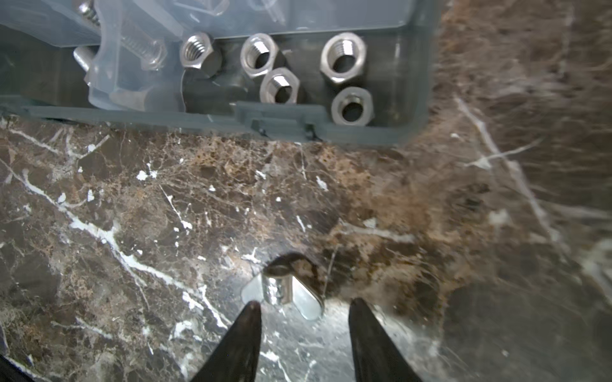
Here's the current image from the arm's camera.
- What distance is the silver winged metal nut at pixel 285,290 from the camera at, in centimetres? A rough figure will do. Reply in plain English.
- The camera depth at the silver winged metal nut at pixel 285,290 is 12 cm.
- I need to know if the grey plastic organizer box at pixel 131,116 is closer than 20 cm to the camera. True or false?
- True.
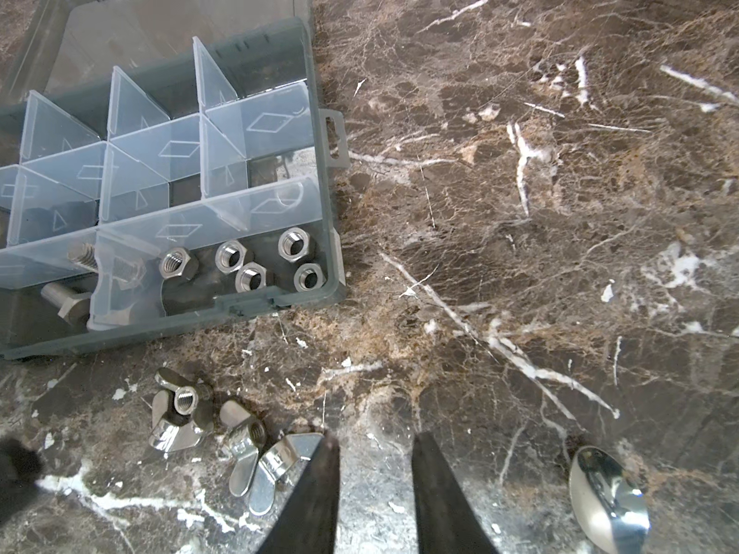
- What distance is the spot at pixel 72,505 from the camera at, in centimetres? A rough figure will do. Reply in plain English.
- The camera depth at the spot at pixel 72,505 is 23 cm.
- I need to know if the grey box at pixel 126,331 is closer than 13 cm to the camera. True or false?
- False.
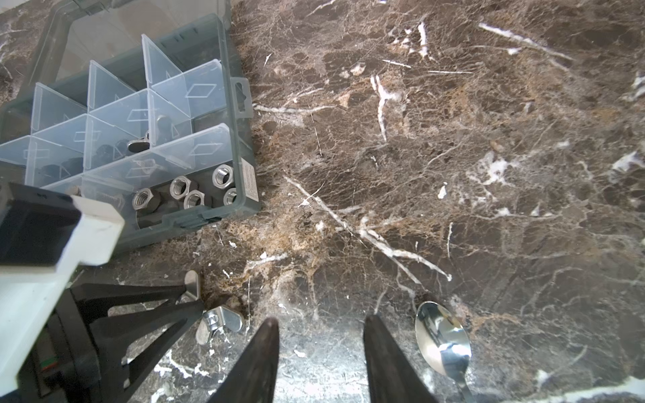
- What distance is the metal spoon at pixel 441,339 from the camera at, in centimetres? A rough figure will do. Reply in plain English.
- The camera depth at the metal spoon at pixel 441,339 is 16 cm.
- I need to know if the spot at pixel 589,290 is closer than 7.7 cm to the camera. True or false?
- False.
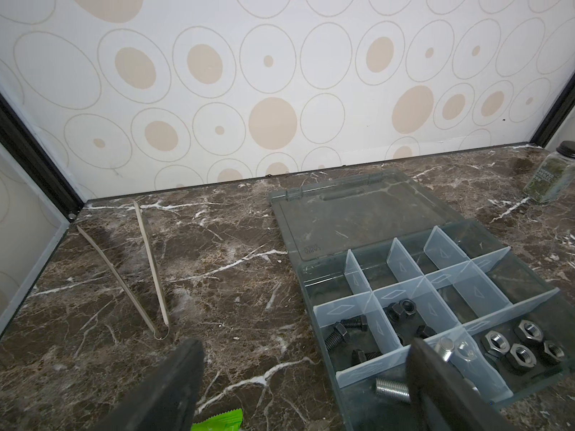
- What distance is the sticks at pixel 152,268 from the camera at, in centimetres? A rough figure will do. Reply in plain English.
- The camera depth at the sticks at pixel 152,268 is 36 cm.
- I need to know if the spot at pixel 245,217 is closer than 89 cm to the camera. True or false?
- True.
